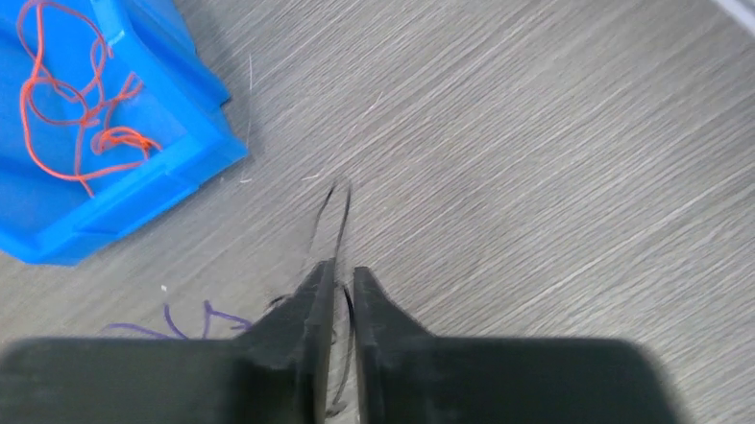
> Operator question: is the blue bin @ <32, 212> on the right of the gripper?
No.
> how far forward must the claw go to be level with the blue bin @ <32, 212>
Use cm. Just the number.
9
